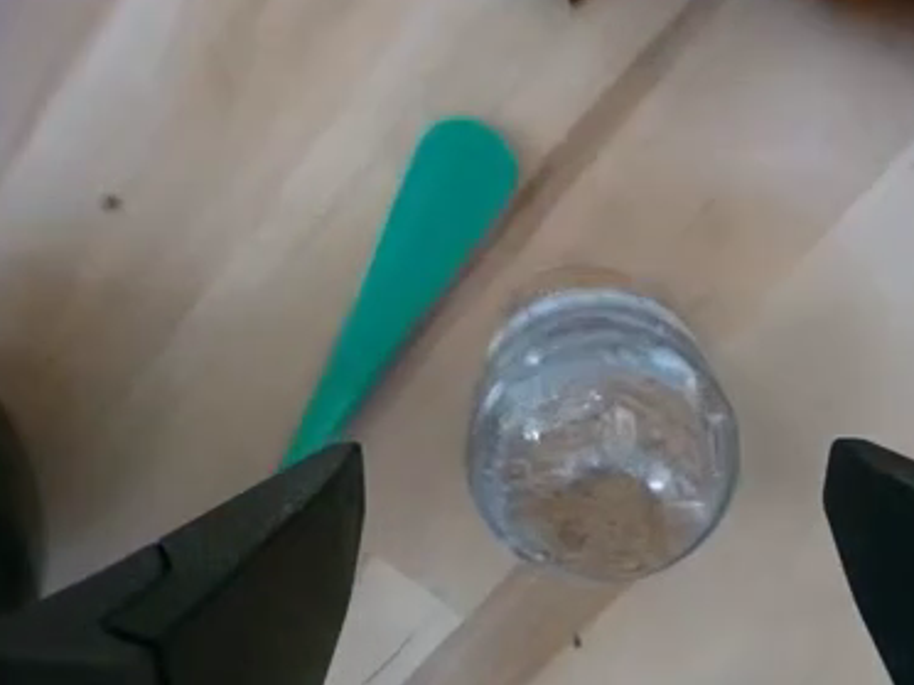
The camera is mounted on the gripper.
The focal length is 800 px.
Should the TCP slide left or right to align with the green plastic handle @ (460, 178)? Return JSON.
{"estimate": "left"}

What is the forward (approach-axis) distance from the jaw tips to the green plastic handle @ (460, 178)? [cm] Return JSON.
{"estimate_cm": 5.5}

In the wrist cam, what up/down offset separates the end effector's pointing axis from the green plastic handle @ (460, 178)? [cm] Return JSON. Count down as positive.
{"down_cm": -3.2}

